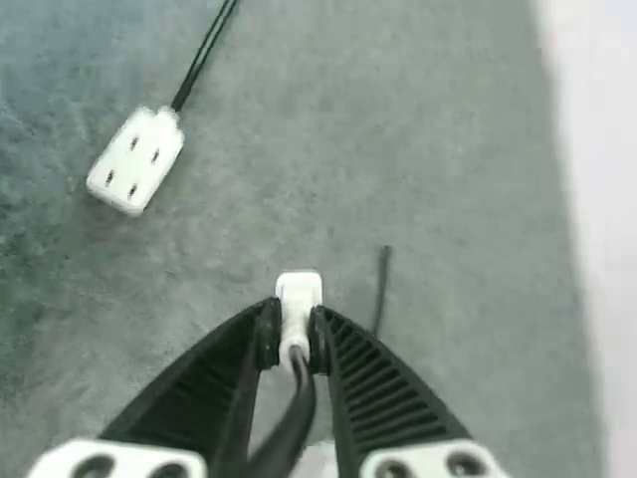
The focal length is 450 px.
> Find the distance between pixel (489, 363) and the camera.
1) 0.66 m
2) 0.34 m
2)
> Which of the white outlet socket at (134, 174) and the small white two-prong plug at (297, 295) is at the greater distance from the camera?
1) the small white two-prong plug
2) the white outlet socket
2)
> Judging from the image, how far is the small white two-prong plug at (297, 295) from the white outlet socket at (134, 174)?
1) 0.02 m
2) 0.13 m
3) 0.04 m
4) 0.07 m
2)
> Please report the distance between the lens and pixel (604, 179).
1) 0.70 m
2) 0.36 m
2)
> Is pixel (513, 329) more remote from the camera than pixel (50, 220)?
1) Yes
2) No
1)
> Which lies at the greater depth: pixel (4, 420) or pixel (210, 82)?
1) pixel (4, 420)
2) pixel (210, 82)
2)
> Could you estimate how far pixel (41, 386) is from the camera?
1) 0.46 m
2) 0.23 m
2)
